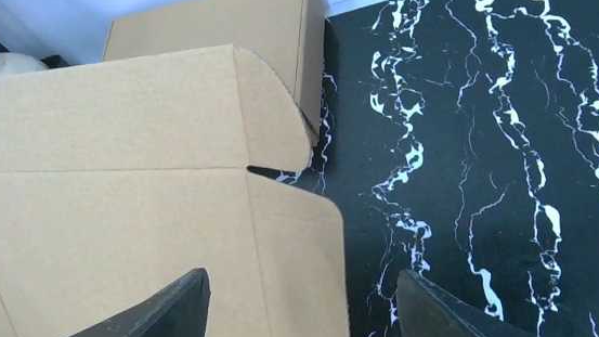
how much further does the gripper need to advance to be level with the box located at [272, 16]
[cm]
35.9 centimeters from the fingertips.
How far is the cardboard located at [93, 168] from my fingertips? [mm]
It measures 177 millimeters.
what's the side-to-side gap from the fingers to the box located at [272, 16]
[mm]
32 millimeters left to line up with the box located at [272, 16].
